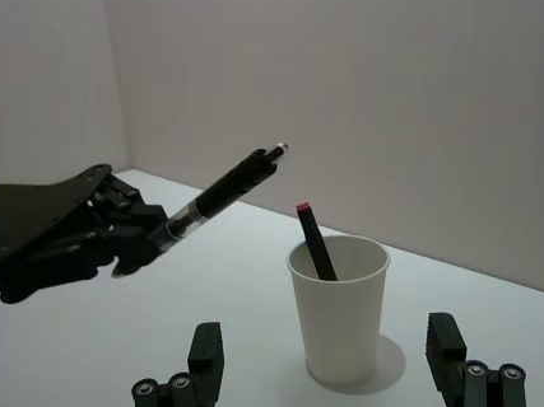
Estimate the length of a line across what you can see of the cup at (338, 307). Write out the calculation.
True size: about 13.0 cm
Edge pixels: (338, 235), (338, 383)
Size in pixels = 383 - 235 = 148 px
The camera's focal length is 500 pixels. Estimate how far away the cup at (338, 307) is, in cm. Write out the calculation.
Distance from the camera = focal length * true size / size in pixels = 500 * 13.0 / 148 = 43.9 cm
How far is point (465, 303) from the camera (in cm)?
55.7
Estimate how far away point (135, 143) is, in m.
1.022
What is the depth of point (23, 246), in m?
0.256
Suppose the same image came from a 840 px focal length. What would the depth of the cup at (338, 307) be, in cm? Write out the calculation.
Distance from the camera = focal length * true size / size in pixels = 840 * 13.0 / 148 = 73.8 cm
